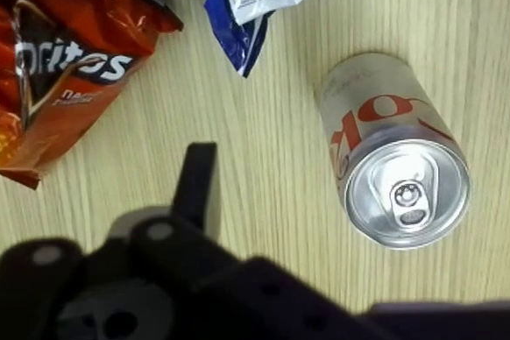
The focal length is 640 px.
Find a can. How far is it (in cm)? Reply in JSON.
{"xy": [403, 184], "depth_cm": 26.8}
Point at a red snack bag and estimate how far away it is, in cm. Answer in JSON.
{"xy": [38, 53], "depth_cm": 28.1}
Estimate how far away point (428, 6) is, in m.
0.345
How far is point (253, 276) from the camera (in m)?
0.092
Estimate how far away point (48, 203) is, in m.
0.391
